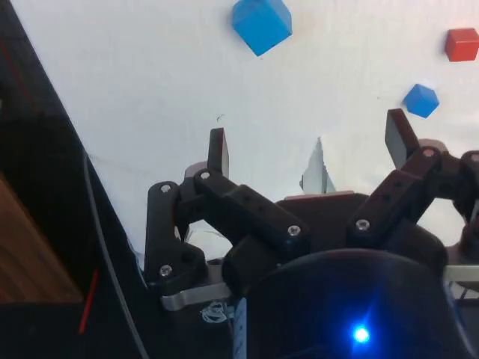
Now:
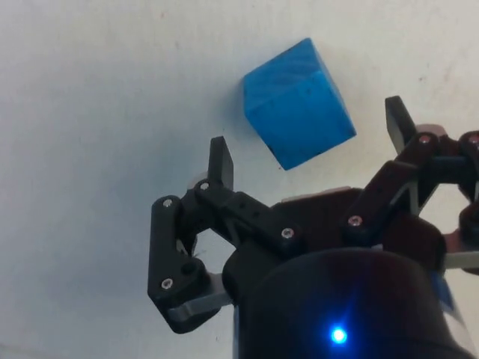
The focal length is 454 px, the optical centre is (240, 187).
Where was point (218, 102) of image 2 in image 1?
[222, 19]
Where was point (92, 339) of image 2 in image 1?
[161, 178]
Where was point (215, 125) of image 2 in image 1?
[221, 33]
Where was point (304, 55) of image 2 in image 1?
out of view
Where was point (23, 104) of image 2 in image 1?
[118, 27]
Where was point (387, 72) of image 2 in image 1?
out of view
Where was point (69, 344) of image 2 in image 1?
[147, 181]
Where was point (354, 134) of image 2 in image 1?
[290, 33]
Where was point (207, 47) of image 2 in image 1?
out of view
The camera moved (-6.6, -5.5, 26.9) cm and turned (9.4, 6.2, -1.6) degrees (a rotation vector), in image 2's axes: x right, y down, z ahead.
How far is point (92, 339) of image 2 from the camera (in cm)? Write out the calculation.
Same point in image 1: (161, 178)
Lens distortion: small
Without the rotation = (161, 178) rotated by (-9.4, -6.2, 1.6) degrees = (107, 251)
Disparity in y = 251 − 339 = -88 px
Pixels from centre = 251 − 187 = 64 px
Depth = (focal length × move down − pixels from centre × move ahead) / disparity = (454 × (-5.5) − 64 × 26.9) / (-88) = (-2497 − 1721.6) / (-88) = -4218.6 / (-88) = 47.9 cm
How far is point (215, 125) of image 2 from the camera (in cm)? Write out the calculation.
Same point in image 1: (221, 33)
Lens distortion: small
Without the rotation = (221, 33) rotated by (-9.4, -6.2, 1.6) degrees = (176, 110)
Disparity in x = 176 − 215 = -39 px
Pixels from centre = 176 − 240 = -64 px
Depth = (focal length × move right − pixels from centre × move ahead) / disparity = (454 × (-6.6) − (-64) × 26.9) / (-39) = (-2996.4 − (-1721.6)) / (-39) = -1274.8 / (-39) = 32.7 cm
